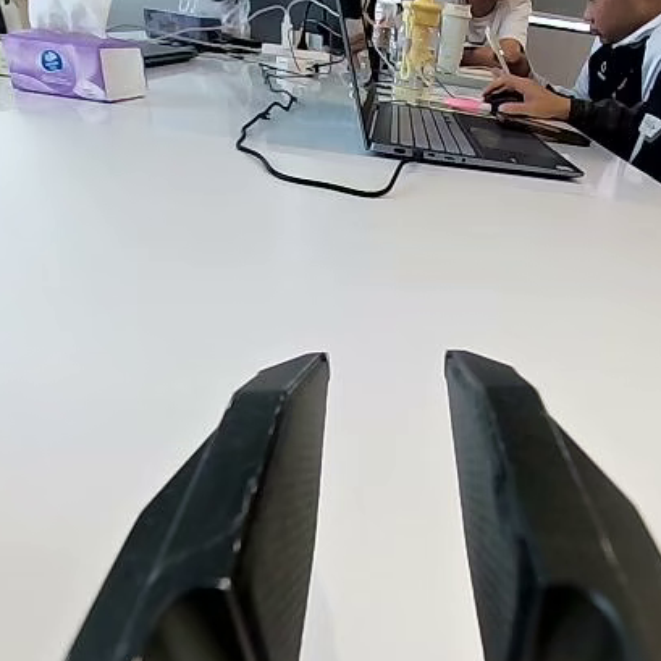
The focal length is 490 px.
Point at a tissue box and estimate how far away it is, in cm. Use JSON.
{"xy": [84, 67], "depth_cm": 57.6}
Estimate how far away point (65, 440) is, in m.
0.167
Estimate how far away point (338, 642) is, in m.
0.123
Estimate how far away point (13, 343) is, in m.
0.206
